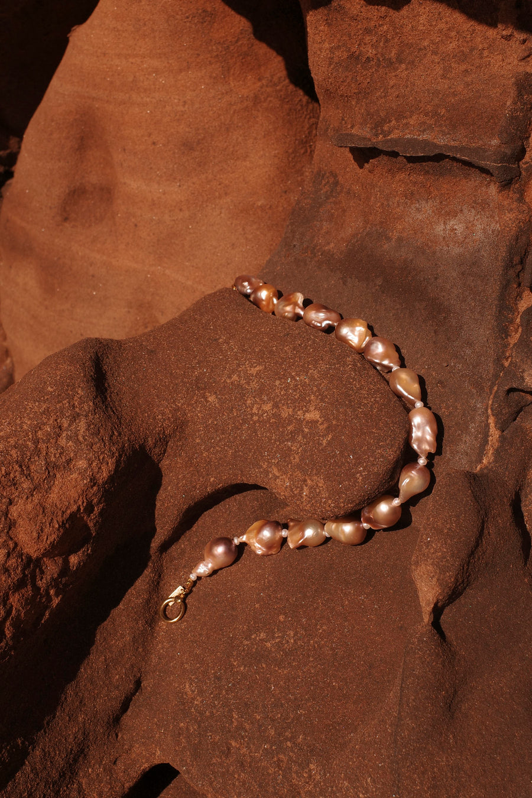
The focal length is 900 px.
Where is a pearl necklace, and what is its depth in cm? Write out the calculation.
Location: (377, 506)
Opposite edges: (174, 622), (370, 332)
Size in pixels = √((370 - 174)² + (622 - 332)²) = 350 px
Real size ≈ 17.1 cm
Depth = focal length · real size / size in pixels = 900 · 17.1 / 350 = 44.0 cm
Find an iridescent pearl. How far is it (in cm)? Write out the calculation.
Location: (422, 431)
Opposite edges: (420, 407), (425, 456)
Size in pixels = √((425 - 420)² + (456 - 407)²) = 49 px
Real size ≈ 2.4 cm
Depth = focal length · real size / size in pixels = 900 · 2.4 / 49 = 44.1 cm
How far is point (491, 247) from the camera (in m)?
0.432
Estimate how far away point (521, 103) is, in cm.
41.1
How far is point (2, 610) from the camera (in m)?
0.382
